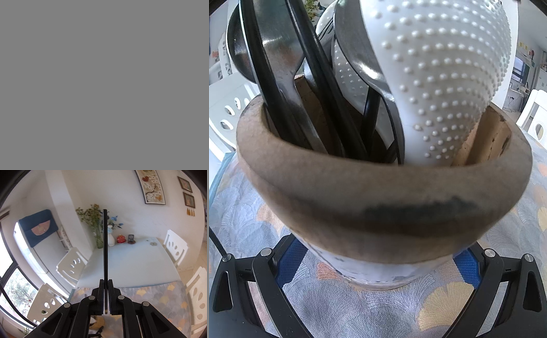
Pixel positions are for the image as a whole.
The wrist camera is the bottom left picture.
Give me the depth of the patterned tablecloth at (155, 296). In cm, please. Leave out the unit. 33.7
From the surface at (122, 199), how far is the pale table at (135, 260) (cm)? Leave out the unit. 65.3
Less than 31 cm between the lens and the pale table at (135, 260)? no
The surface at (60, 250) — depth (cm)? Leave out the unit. 111.2
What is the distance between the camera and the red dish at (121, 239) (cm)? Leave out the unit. 86.3
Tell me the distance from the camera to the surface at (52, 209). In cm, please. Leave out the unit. 80.5
